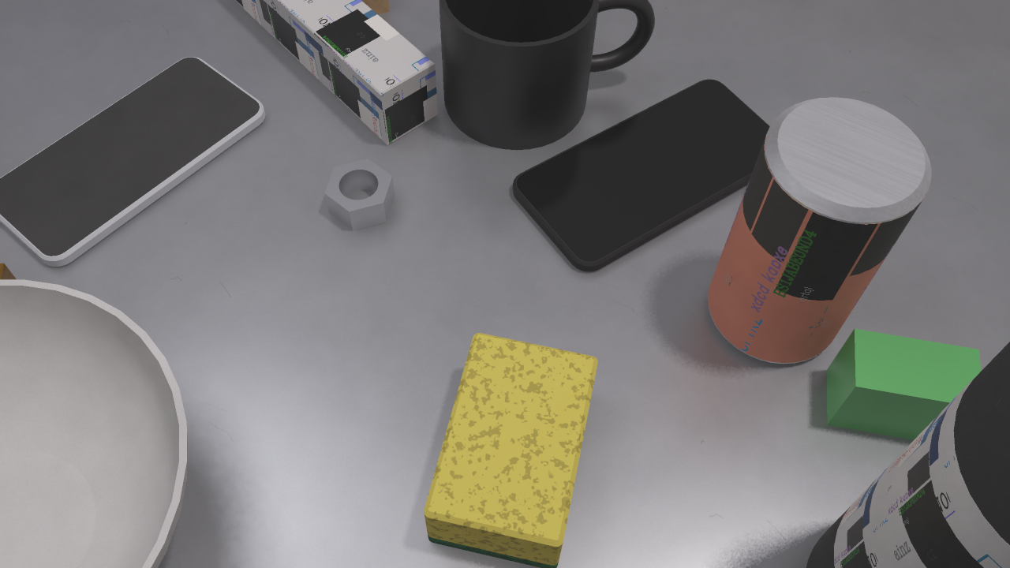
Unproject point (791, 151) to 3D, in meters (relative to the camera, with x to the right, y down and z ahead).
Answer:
(0.114, -0.053, 0.365)

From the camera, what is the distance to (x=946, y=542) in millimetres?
275

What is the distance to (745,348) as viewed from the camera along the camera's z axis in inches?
17.56

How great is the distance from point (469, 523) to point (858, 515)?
0.149 m

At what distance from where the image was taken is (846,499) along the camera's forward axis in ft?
1.357

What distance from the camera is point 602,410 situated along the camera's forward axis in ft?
1.429

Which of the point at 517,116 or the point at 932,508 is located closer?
the point at 932,508

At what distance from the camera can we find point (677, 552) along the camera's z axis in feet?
1.309

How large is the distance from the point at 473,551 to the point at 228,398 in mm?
138

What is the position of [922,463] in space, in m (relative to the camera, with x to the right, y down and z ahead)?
(0.131, 0.056, 0.288)

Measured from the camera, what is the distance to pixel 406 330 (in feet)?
1.501

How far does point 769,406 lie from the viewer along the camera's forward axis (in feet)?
1.438

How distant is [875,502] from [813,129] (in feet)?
0.484

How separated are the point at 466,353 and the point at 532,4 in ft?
0.716

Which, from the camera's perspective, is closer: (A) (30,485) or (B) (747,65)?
(A) (30,485)

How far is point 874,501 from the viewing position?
32.6 cm

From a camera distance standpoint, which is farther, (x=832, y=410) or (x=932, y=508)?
(x=832, y=410)

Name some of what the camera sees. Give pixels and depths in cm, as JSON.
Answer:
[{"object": "sponge", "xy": [511, 451], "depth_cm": 38.5}, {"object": "can", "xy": [815, 226], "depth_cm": 36.0}]
